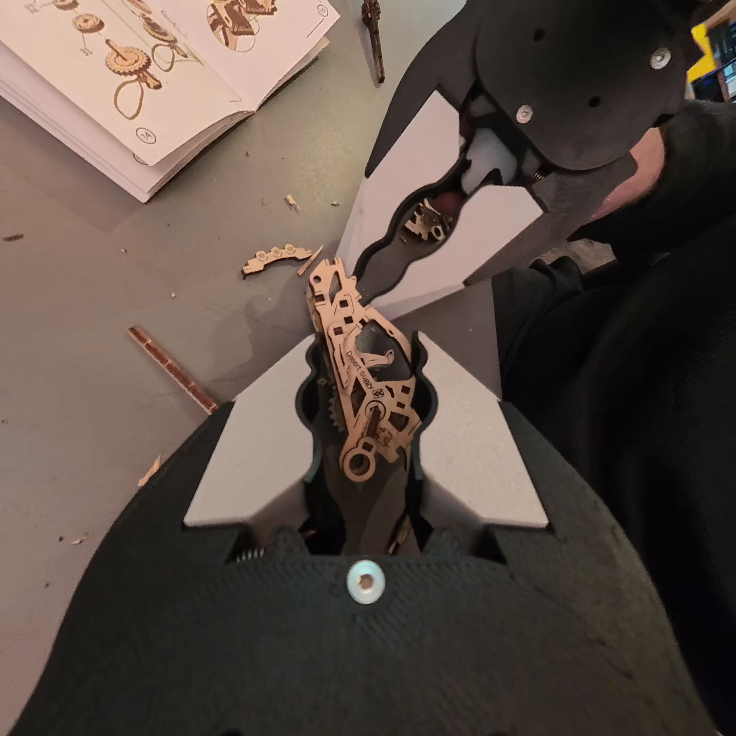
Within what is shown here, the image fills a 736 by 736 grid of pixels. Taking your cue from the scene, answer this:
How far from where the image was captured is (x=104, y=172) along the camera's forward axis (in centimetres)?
12.5

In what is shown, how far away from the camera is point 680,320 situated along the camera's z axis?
0.195m

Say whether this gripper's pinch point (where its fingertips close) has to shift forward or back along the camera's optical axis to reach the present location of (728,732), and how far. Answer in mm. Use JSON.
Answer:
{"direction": "forward", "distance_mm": 21}

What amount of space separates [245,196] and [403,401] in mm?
133

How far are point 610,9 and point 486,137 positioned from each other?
1.85 inches

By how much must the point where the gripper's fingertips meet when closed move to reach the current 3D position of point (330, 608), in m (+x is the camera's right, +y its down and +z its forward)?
(-0.006, 0.052, -0.105)

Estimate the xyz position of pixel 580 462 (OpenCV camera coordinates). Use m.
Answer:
(0.148, 0.066, 0.215)

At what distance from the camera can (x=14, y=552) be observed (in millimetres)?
97

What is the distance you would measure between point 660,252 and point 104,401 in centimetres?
40.8

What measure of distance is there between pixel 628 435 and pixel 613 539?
181 mm

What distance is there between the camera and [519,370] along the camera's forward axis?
29.3cm

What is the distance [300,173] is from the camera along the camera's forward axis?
18.3cm

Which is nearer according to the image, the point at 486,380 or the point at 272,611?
the point at 272,611

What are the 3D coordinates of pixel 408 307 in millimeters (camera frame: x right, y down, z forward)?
(20, -30, 152)

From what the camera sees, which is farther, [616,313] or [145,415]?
[616,313]

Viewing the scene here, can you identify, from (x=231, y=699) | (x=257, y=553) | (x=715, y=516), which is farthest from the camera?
(x=715, y=516)

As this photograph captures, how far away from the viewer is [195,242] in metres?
0.143

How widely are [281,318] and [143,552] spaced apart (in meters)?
0.121

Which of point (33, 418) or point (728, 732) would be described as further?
point (728, 732)

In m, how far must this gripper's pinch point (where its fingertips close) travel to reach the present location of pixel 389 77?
0.235

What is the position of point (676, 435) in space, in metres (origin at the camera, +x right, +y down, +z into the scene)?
(0.175, 0.038, 0.176)

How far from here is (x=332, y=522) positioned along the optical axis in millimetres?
160

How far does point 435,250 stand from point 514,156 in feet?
0.168

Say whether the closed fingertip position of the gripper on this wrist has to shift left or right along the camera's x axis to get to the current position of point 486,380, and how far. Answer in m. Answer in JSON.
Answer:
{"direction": "right", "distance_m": 0.100}

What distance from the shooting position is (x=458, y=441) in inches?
3.12

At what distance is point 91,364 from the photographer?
115 mm

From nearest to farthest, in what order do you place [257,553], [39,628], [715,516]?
1. [257,553]
2. [39,628]
3. [715,516]
